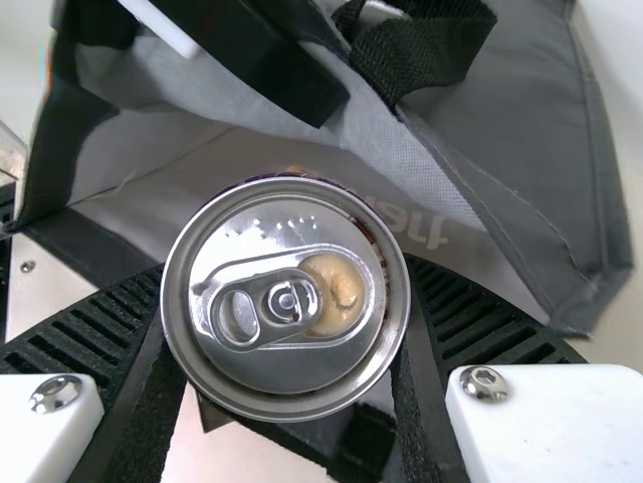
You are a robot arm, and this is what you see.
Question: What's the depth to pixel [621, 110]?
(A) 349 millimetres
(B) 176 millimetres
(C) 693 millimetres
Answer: (A)

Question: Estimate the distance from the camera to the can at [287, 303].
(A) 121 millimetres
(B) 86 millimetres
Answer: (B)

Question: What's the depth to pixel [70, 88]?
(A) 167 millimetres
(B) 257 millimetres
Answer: (A)

